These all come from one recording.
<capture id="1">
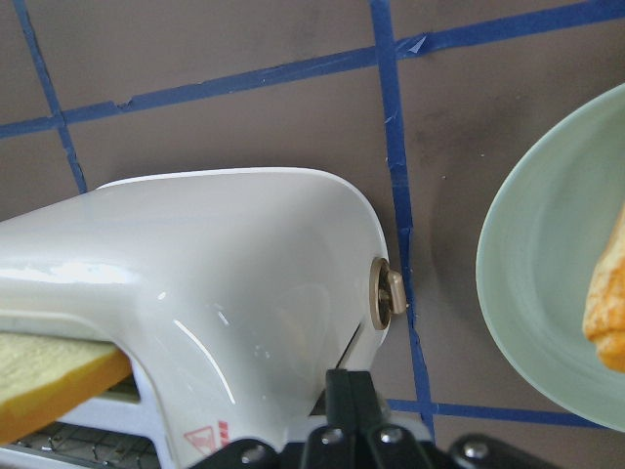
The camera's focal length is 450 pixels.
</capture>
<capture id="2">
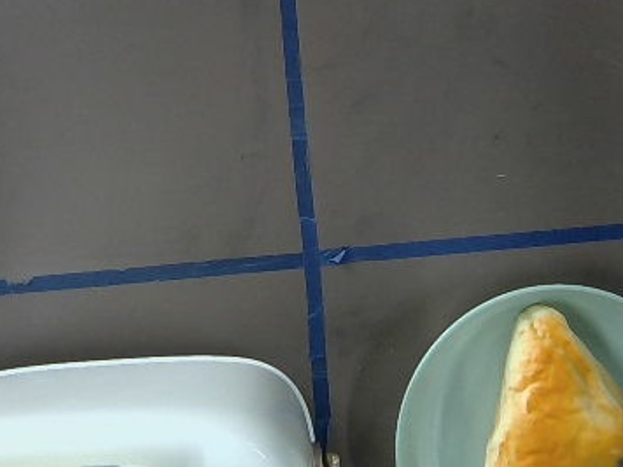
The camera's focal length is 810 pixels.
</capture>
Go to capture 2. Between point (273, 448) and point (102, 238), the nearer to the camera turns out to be point (273, 448).
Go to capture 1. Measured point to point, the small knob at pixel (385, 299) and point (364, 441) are 13 cm apart.
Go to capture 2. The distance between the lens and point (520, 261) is 52 cm.
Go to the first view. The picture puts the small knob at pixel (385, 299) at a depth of 24 cm.
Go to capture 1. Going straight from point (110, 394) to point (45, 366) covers 3 cm.
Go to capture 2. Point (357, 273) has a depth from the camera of 52 cm.
